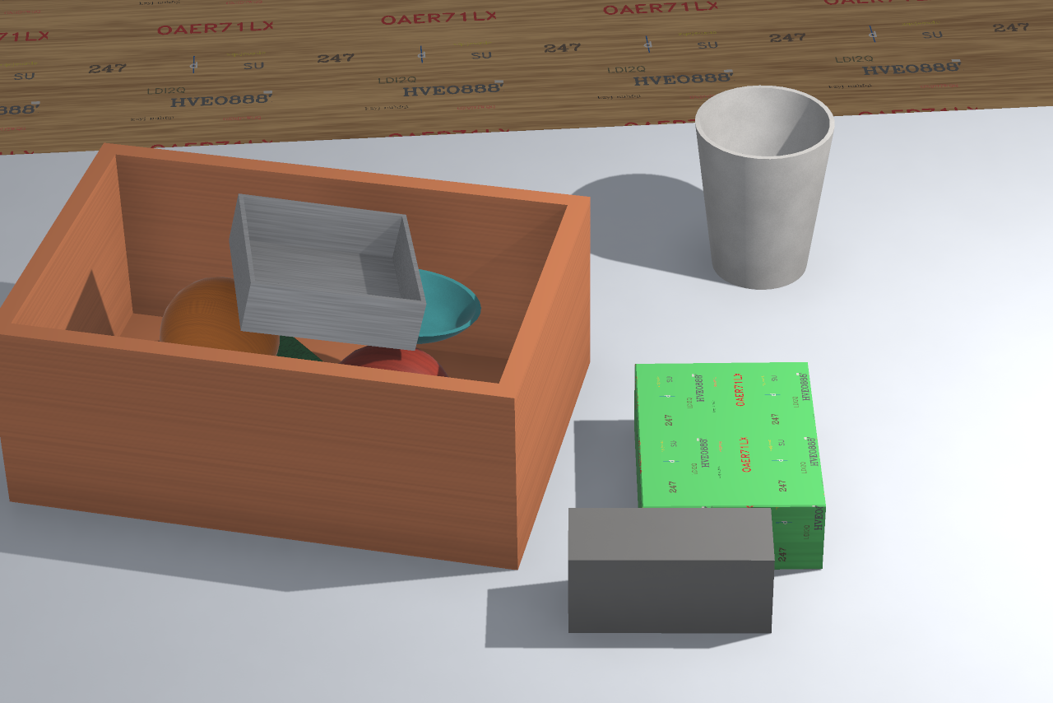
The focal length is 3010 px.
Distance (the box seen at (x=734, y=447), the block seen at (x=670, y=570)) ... 0.4 ft
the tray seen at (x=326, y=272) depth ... 5.7 ft
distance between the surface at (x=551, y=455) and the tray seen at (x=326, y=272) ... 0.6 ft
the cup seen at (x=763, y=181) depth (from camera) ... 6.0 ft
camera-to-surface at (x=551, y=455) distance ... 5.7 ft
